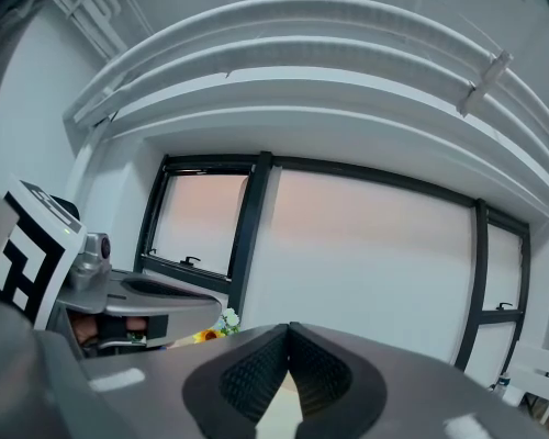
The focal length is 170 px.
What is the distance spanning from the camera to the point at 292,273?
0.959 m

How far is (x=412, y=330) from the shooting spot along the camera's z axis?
0.707m

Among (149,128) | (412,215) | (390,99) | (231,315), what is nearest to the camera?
(231,315)

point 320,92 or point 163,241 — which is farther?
point 163,241

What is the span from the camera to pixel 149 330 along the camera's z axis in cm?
8.3

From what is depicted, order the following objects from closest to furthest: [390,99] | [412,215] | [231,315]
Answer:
1. [231,315]
2. [390,99]
3. [412,215]

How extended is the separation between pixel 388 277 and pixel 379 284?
76mm

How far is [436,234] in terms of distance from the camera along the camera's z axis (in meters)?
0.830

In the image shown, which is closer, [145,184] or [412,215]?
[412,215]

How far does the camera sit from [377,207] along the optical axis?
3.146 ft

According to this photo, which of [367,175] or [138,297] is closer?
[138,297]

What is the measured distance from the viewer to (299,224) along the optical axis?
1027 millimetres

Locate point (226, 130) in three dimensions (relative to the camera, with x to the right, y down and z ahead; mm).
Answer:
(-292, -545, 953)

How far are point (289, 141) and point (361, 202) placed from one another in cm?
59.3

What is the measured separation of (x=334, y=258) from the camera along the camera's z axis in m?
0.935

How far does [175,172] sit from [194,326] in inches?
57.26

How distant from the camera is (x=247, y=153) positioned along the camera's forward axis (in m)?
1.150

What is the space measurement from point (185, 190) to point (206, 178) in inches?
8.39

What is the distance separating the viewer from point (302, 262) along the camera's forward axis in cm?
96.5

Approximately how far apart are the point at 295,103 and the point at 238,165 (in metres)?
0.534

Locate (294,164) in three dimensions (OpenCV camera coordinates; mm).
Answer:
(131, -372, 1087)

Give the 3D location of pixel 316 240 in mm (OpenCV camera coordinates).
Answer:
(258, 129, 982)

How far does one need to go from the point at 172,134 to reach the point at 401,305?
1887 mm
